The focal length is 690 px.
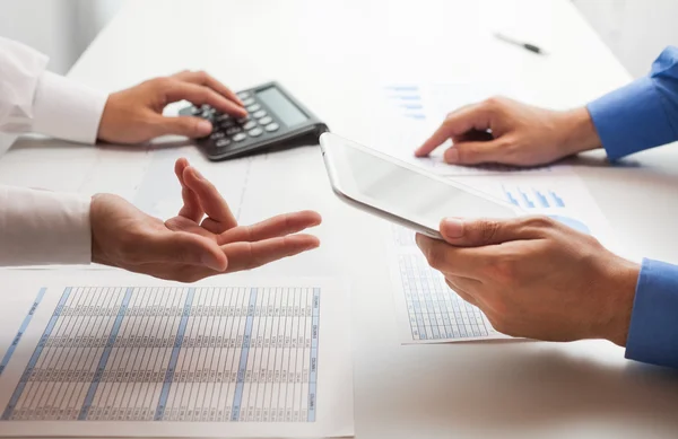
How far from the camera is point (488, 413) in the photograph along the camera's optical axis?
56 centimetres

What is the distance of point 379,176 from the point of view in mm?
660

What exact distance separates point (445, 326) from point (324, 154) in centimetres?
20

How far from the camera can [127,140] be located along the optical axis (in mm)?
927

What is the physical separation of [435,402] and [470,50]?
781 mm

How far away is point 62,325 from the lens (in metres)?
0.65

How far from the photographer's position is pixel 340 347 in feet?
2.06

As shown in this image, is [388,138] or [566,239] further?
[388,138]

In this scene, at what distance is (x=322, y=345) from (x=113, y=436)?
19cm

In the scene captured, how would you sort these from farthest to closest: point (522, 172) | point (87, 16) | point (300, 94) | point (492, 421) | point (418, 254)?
point (87, 16) > point (300, 94) > point (522, 172) > point (418, 254) > point (492, 421)

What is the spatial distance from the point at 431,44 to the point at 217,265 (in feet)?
2.54

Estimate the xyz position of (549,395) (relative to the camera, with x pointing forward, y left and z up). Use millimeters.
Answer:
(581, -178, -149)

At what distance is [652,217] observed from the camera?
0.80 metres

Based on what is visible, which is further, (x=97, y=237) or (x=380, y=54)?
(x=380, y=54)

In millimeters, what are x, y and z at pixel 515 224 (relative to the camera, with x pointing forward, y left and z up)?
(618, -159, -4)

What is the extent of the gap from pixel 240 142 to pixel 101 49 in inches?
16.9

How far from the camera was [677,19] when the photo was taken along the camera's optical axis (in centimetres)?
143

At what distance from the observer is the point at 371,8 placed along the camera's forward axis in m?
1.36

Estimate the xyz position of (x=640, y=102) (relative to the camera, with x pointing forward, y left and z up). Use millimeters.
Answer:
(914, -400, 156)

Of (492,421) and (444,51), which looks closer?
(492,421)

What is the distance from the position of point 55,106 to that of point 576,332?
2.35 feet

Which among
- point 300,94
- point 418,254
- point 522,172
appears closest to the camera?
point 418,254

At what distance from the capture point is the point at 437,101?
1.04 meters
